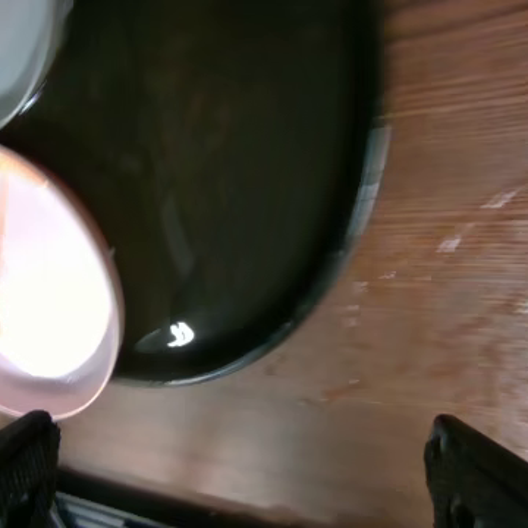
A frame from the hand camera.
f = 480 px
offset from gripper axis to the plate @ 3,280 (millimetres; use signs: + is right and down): -167, 79
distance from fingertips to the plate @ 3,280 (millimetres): 290
